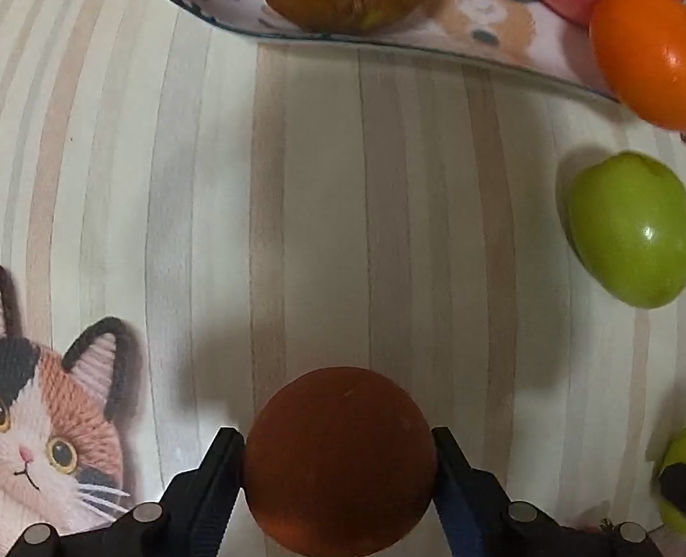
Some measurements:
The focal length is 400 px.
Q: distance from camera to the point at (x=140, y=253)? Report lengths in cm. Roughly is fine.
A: 13 cm
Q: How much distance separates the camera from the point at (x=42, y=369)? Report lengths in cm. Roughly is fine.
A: 12 cm
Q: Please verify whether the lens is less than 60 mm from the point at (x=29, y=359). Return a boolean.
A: False
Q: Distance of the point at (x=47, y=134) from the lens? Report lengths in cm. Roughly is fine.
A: 13 cm
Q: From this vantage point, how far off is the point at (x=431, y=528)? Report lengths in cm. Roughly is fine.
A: 13 cm
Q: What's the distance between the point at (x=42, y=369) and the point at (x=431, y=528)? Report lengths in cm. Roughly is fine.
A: 17 cm
